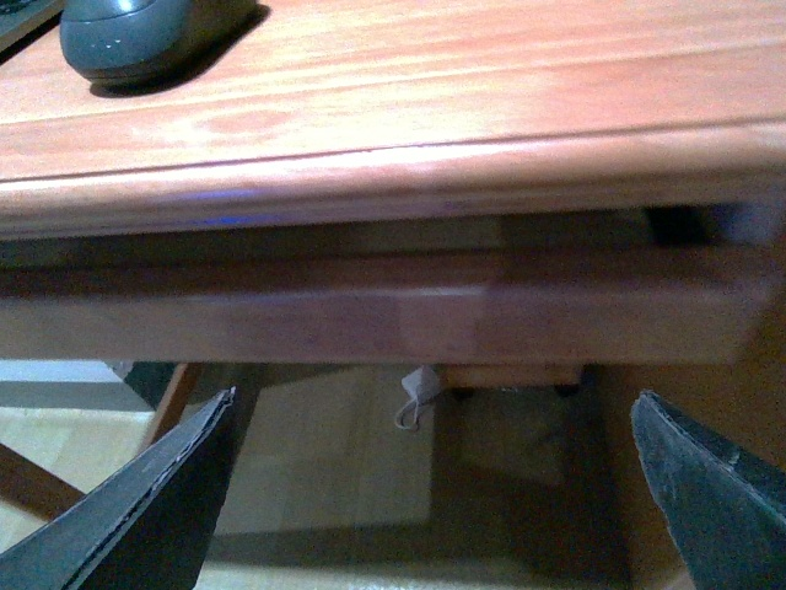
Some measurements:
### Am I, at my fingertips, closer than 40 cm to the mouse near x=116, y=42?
yes

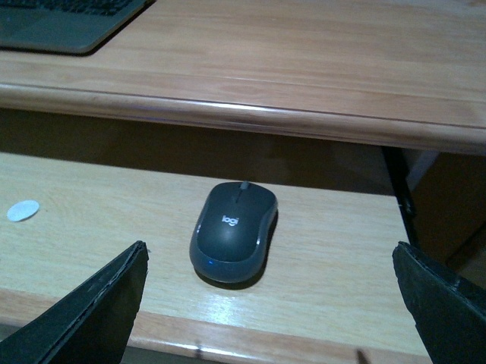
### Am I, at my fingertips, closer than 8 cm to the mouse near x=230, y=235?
no

